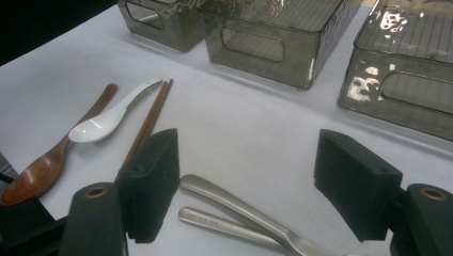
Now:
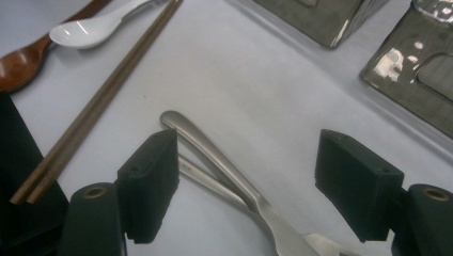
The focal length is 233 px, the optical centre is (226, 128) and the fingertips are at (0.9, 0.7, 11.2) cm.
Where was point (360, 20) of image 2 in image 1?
[322, 61]
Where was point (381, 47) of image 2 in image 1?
[346, 77]
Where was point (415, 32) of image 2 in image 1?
[366, 62]
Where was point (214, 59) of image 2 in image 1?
[211, 121]
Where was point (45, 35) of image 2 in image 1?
[64, 137]
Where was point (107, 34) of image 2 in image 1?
[116, 124]
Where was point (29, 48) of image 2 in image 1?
[51, 152]
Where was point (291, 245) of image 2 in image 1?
out of view
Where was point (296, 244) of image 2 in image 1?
out of view
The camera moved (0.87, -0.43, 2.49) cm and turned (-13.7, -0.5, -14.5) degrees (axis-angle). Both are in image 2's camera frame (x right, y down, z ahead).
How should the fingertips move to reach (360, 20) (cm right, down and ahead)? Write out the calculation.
In image 1: (322, 61)
Lens distortion: small
Corrected for the turn = (322, 61) rotated by (13.7, 0.5, 14.5) degrees = (356, 26)
Shift in y = 26 − 20 = 6 px, too small to triangulate
Depth by eye ≈ 23.1 cm
Right of the camera ≈ 13.5 cm
Down from the camera ≈ -10.8 cm
From the fingertips = (right, down, depth) − fingertips = (13.5, -10.8, 23.1) − (0.9, 0.7, 11.2) = (12.6, -11.5, 11.9) cm
Between the fingers? no
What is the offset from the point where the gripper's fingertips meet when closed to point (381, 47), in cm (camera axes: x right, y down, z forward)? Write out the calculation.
In image 1: (346, 77)
Lens distortion: small
Corrected for the turn = (346, 77) rotated by (13.7, 0.5, 14.5) degrees = (374, 50)
Shift in x = 374 − 381 = -7 px, too small to triangulate
Depth by eye ≈ 19.0 cm
Right of the camera ≈ 12.8 cm
Down from the camera ≈ -6.7 cm
From the fingertips = (right, down, depth) − fingertips = (12.8, -6.7, 19.0) − (0.9, 0.7, 11.2) = (11.9, -7.4, 7.8) cm
Between the fingers? no
